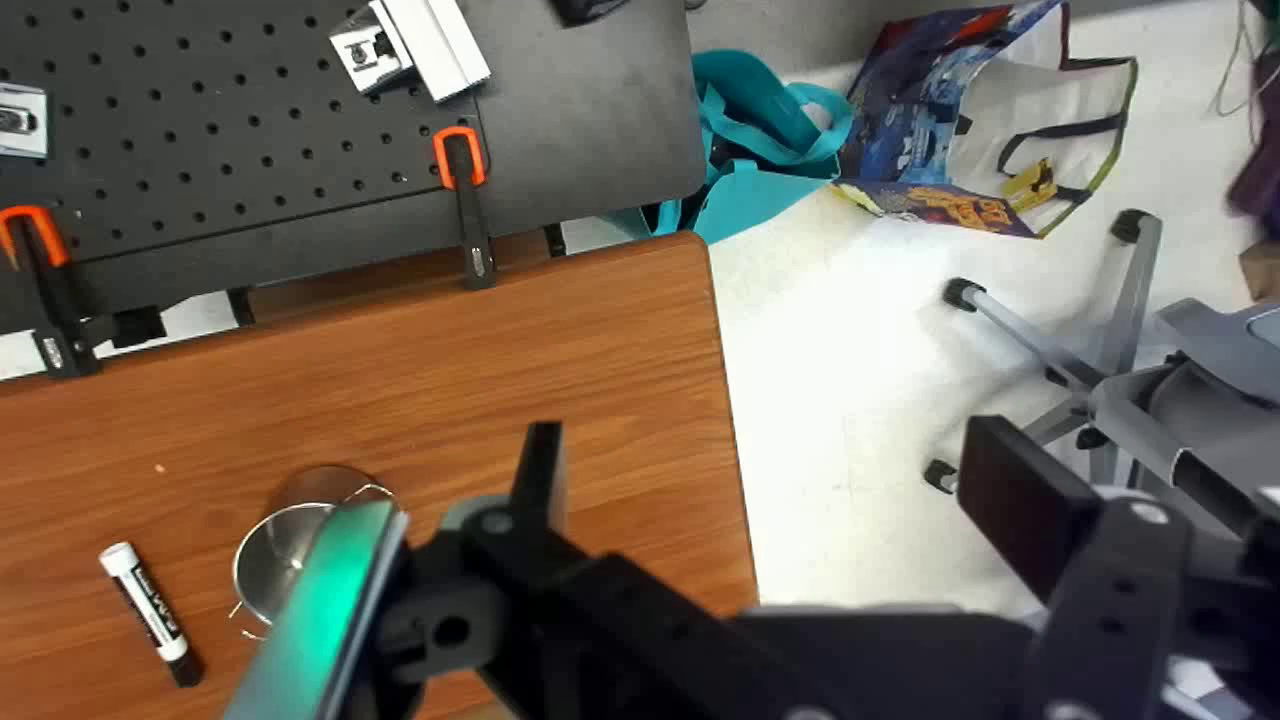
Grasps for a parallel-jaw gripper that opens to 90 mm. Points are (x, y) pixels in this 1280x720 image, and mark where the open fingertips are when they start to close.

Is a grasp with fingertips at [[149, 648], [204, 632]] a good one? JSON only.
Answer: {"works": true}

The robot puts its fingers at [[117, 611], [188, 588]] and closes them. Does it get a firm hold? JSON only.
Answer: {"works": true}

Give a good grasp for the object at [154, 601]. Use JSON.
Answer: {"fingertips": [[135, 622], [186, 603]]}

